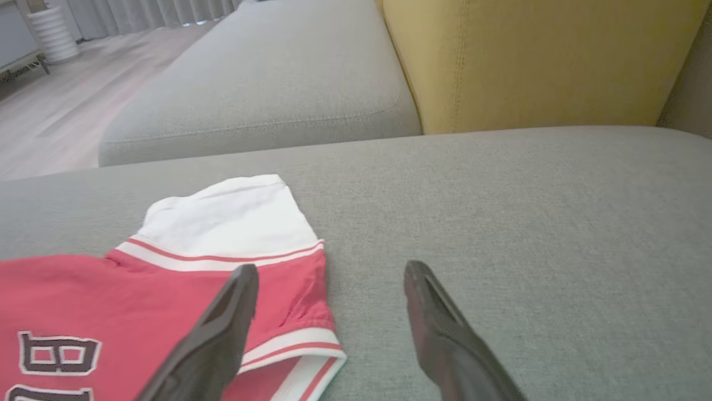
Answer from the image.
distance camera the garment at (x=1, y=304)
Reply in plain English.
The range from the camera to the garment at (x=1, y=304) is 216 mm.
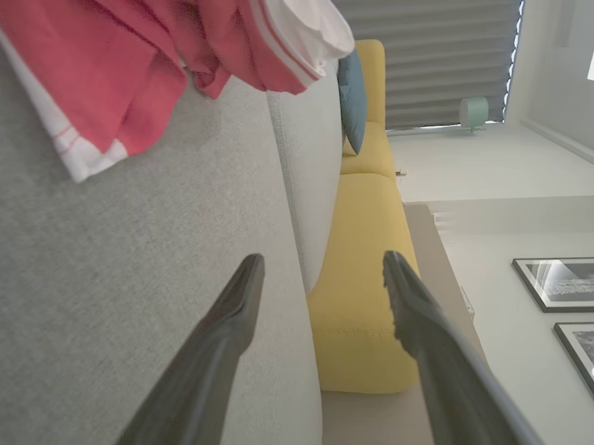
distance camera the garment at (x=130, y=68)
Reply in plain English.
The range from the camera to the garment at (x=130, y=68) is 143 mm.
